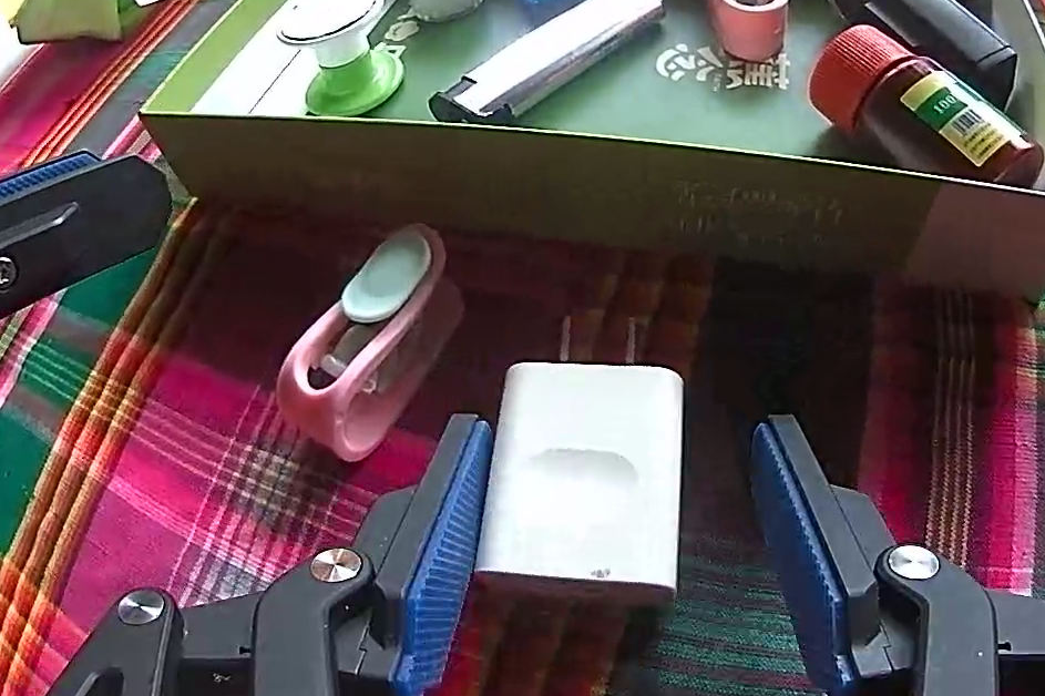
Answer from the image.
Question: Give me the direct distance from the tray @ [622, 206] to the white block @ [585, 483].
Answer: 0.062m

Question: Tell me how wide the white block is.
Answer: 0.031m

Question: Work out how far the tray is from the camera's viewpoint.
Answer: 0.145m

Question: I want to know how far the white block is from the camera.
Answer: 0.105m

